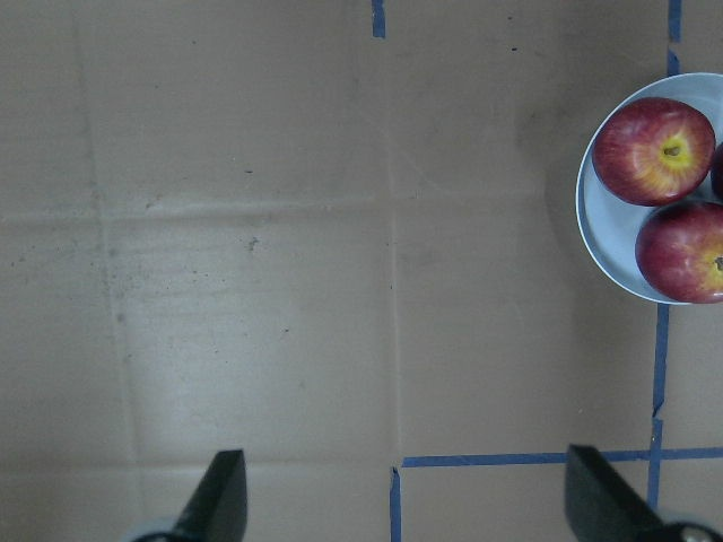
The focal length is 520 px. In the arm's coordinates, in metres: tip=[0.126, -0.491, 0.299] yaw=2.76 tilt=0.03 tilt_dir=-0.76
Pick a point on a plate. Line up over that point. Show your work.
Plate: at (608, 220)
Spot straight below the gripper: (389, 306)
Error right in the picture ≈ 0.180 m
Error up in the picture ≈ 0.071 m
Picture right, in the arm's axes = (cos(yaw), sin(yaw)) = (cos(2.76), sin(2.76)) = (-0.928, 0.372)
Picture up, in the arm's axes = (-sin(yaw), cos(yaw)) = (-0.372, -0.928)
Move = error right × picture right + error up × picture up = 0.180 × (-0.928, 0.372) + 0.071 × (-0.372, -0.928) = (-0.193, 0.001) m
New position = tip + move = (0.126, -0.491) + (-0.193, 0.001) = (-0.067, -0.490) m
Distance to move = √((-0.193)² + 0.001²) = 0.193 m
Lined up already (within 0.02 m)? 0.193 ≥ 0.02, so no
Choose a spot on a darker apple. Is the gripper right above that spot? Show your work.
Darker apple: at (653, 149)
Spot straight below the gripper: (389, 306)
Error right in the picture ≈ 0.184 m
Error up in the picture ≈ 0.119 m
Picture right, in the arm's axes = (cos(yaw), sin(yaw)) = (cos(2.76), sin(2.76)) = (-0.928, 0.372)
Picture up, in the arm's axes = (-sin(yaw), cos(yaw)) = (-0.372, -0.928)
Move = error right × picture right + error up × picture up = 0.184 × (-0.928, 0.372) + 0.119 × (-0.372, -0.928) = (-0.215, -0.042) m
New position = tip + move = (0.126, -0.491) + (-0.215, -0.042) = (-0.089, -0.533) m
Distance to move = √((-0.215)² + (-0.042)²) = 0.219 m
Lined up (within 0.02 m)? 0.219 ≥ 0.02, so no
